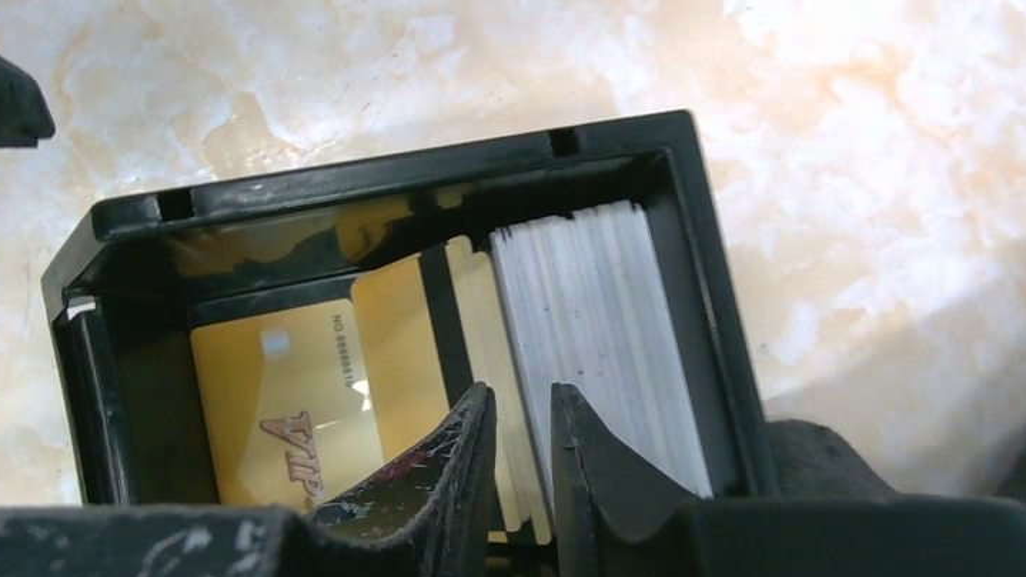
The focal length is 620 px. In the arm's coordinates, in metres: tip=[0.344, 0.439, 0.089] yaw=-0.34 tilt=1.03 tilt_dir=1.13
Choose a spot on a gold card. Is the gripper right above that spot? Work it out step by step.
Gold card: pixel (290, 416)
Spot straight below the gripper: (514, 398)
Error right in the image ≈ -0.069 m
Error up in the image ≈ -0.006 m
Image right, in the arm's axes = (cos(yaw), sin(yaw)) = (cos(-0.34), sin(-0.34)) = (0.943, -0.333)
Image up, in the arm's axes = (-sin(yaw), cos(yaw)) = (0.333, 0.943)
Move = error right * image right + error up * image up = -0.069 * (0.943, -0.333) + (-0.006) * (0.333, 0.943) = (-0.067, 0.017) m
Goal = tip + move = (0.344, 0.439) + (-0.067, 0.017) = (0.277, 0.456) m
Distance to move = sqrt((-0.067)^2 + 0.017^2) = 0.069 m
Lined up (within 0.02 m)? 0.069 >= 0.02, so no
